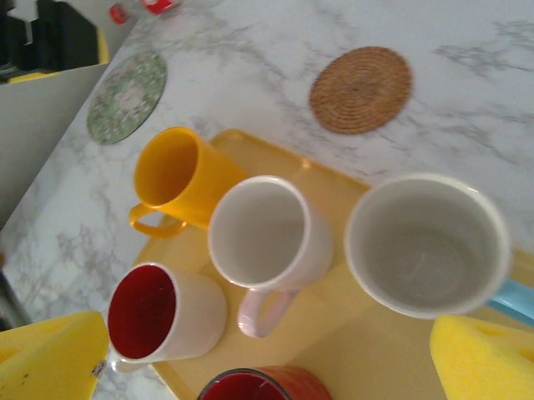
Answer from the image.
1. Going to the light blue cup @ (425, 246) and then back again, does the gripper move rightward first, in the camera's view?
[A] yes
[B] no
[A] yes
2. If the robot grabbed the light blue cup @ (425, 246) when it meant to grab the yellow cup @ (179, 174), did it err to the left or right?
[A] left
[B] right
[B] right
3. If an ultrasonic sensor beside the lens pinged both, which echo would return first: the pink handle or the yellow cup @ (179, 174)?
[A] the yellow cup
[B] the pink handle
[B] the pink handle
4. Could the gripper sweep through the whole right half of the photo and hit the woven brown coaster @ (360, 89)?
[A] yes
[B] no
[A] yes
